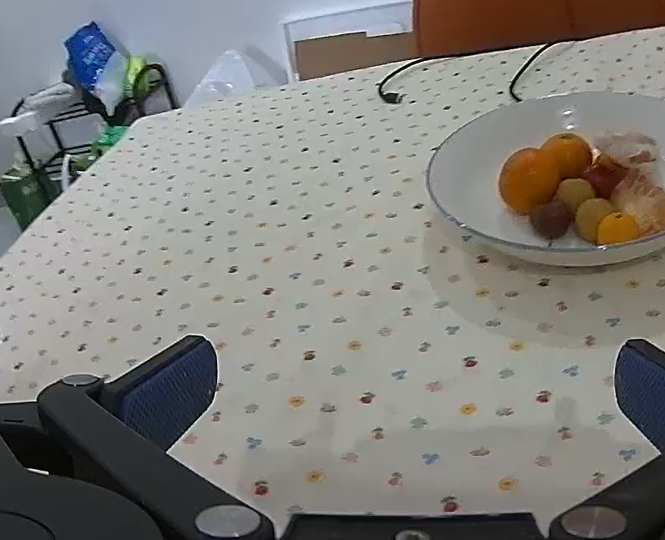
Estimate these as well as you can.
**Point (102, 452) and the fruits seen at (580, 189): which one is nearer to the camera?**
point (102, 452)

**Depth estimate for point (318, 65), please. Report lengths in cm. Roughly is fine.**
189

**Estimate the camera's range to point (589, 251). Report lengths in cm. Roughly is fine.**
31

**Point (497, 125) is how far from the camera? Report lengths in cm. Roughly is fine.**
46

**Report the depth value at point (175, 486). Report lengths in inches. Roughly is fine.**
3

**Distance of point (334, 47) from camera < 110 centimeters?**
No.

